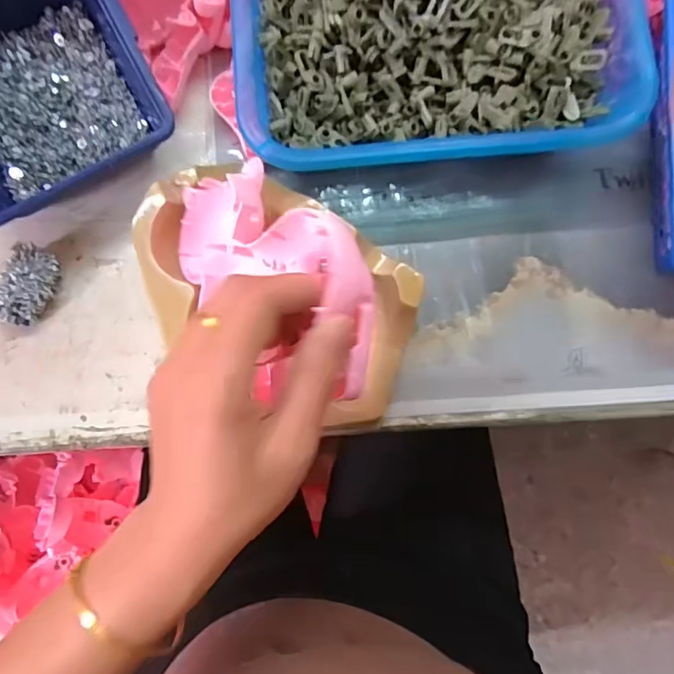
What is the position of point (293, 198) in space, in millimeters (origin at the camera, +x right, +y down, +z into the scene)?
(-30, -87, 329)

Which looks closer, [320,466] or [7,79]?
[7,79]

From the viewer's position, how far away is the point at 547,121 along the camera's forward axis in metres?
0.351

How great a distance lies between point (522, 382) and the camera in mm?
370

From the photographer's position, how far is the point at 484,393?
368 millimetres

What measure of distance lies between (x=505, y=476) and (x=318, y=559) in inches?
24.25

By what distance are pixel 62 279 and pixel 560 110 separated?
35.5 cm

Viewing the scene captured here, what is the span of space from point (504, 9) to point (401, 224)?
5.52 inches

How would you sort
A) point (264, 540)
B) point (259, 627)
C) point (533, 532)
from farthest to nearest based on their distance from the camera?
point (533, 532) → point (264, 540) → point (259, 627)

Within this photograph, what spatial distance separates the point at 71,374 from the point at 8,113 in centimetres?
19.4

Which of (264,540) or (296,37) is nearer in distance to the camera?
(296,37)

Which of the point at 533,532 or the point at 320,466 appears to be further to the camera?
the point at 533,532

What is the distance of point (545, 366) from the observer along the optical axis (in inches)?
14.72

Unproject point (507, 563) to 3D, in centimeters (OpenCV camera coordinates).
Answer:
(15.8, 21.8, 50.8)

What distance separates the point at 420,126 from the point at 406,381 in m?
0.171

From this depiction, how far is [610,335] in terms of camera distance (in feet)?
1.249

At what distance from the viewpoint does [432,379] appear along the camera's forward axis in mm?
364

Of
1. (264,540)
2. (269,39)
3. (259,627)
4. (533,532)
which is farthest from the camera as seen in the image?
(533,532)

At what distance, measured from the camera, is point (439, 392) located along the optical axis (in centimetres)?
36.4

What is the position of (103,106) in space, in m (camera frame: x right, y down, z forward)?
(-0.171, -0.168, 0.358)

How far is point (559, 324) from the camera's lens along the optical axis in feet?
1.243

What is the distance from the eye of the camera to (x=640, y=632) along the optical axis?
42.20 inches

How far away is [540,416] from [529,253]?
4.46 inches
